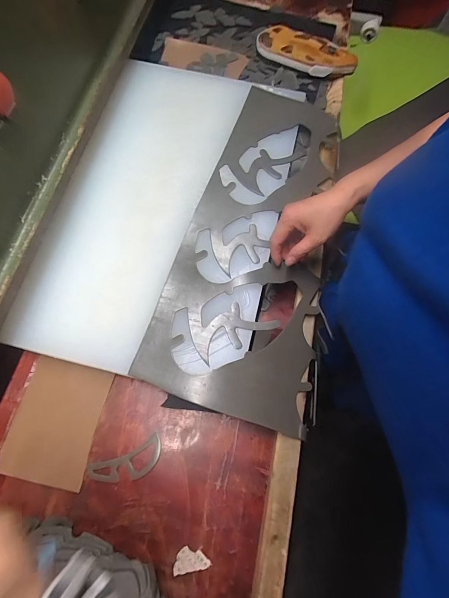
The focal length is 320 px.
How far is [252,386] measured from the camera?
17.16 inches

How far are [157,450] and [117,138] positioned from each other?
0.49m

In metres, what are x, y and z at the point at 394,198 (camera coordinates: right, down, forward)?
(0.159, -0.094, 0.296)

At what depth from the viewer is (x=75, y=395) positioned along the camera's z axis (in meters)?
0.46

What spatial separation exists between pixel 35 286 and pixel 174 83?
1.484ft

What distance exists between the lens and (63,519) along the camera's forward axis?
1.318 ft

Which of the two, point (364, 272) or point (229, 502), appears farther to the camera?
point (229, 502)

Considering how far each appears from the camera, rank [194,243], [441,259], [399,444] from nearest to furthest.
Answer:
[399,444] < [441,259] < [194,243]

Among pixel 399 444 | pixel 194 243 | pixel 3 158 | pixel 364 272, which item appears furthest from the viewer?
pixel 194 243

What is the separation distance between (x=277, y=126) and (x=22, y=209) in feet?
1.45

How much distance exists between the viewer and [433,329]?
0.22 meters

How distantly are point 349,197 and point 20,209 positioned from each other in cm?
43.8

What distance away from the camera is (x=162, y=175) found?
53.6cm

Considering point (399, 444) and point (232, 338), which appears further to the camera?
point (232, 338)

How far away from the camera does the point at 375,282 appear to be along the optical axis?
279mm

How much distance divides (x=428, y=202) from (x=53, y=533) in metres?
0.52

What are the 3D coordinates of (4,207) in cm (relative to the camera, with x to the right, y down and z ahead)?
(-28.3, -11.7, 40.7)

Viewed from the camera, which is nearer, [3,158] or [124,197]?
[3,158]

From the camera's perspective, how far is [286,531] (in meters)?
0.39

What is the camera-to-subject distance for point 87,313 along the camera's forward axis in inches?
18.15

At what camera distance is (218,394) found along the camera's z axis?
421mm

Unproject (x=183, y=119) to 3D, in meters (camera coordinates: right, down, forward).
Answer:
(-0.075, -0.327, 0.577)

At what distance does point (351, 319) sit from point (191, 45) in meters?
0.70
